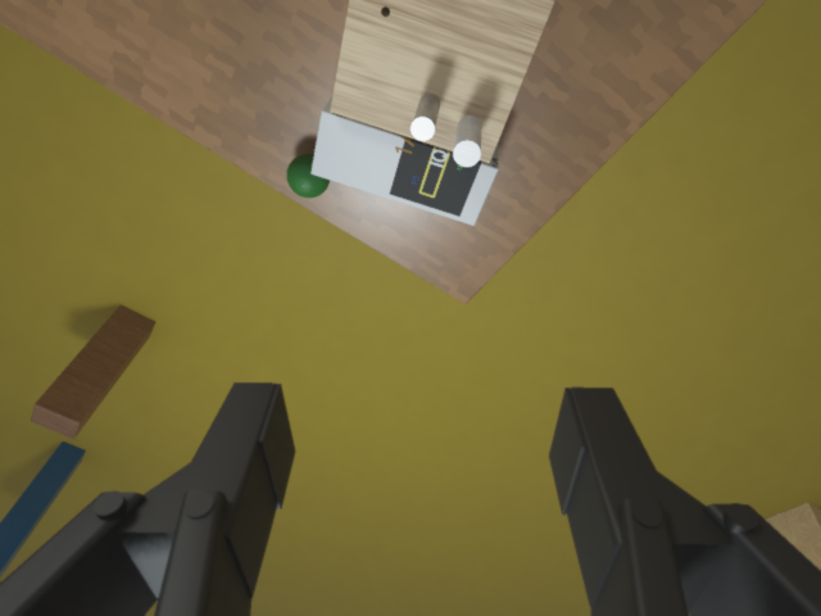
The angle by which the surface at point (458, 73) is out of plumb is 90 degrees.
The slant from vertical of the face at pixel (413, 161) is 90 degrees.
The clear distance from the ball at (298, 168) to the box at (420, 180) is 0.6 cm.
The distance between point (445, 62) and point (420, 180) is 10.4 cm.
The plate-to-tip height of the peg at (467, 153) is 5.1 cm.
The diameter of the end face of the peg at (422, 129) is 1.7 cm.
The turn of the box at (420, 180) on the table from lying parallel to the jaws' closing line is 16 degrees.
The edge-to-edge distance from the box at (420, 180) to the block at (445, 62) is 0.5 cm.
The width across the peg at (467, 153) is 2.0 cm.
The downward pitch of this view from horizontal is 50 degrees.
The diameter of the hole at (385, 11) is 0.7 cm.
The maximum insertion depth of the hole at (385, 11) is 1.3 cm.
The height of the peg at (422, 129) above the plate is 5.2 cm.
